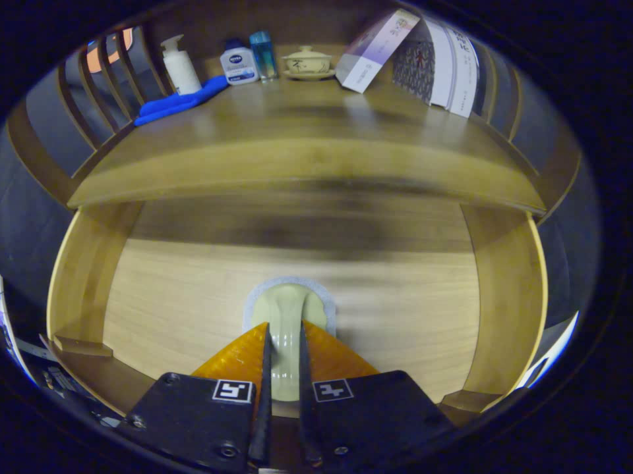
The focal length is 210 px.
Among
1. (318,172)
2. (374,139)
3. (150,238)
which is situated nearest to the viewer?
(318,172)

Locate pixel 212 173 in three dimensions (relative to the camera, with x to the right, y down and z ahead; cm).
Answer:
(-6.8, -5.0, 12.4)

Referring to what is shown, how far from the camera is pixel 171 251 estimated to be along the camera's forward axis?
217 mm

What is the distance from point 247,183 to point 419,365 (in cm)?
24.5

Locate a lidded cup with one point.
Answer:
(307, 62)

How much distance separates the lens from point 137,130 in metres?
0.199

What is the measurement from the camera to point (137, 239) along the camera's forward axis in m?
0.223

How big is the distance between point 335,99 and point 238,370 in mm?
285

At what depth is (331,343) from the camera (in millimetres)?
107

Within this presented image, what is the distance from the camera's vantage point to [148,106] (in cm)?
19.4

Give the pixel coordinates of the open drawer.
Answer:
[186, 303]

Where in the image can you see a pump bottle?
(181, 66)

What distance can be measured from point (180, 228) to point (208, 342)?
166mm

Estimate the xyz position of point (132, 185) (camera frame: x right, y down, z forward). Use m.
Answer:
(-0.154, -0.052, 0.125)

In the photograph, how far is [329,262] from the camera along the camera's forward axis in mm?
215

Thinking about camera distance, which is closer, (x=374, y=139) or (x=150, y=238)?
(x=374, y=139)

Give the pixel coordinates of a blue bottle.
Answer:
[264, 56]

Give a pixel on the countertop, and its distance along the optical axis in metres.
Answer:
[305,164], 0.124 metres

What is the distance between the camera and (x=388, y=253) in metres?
0.221

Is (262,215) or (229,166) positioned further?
(262,215)

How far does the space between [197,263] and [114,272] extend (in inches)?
6.05

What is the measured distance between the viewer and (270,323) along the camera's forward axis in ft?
0.430

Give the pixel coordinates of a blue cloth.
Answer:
(180, 102)
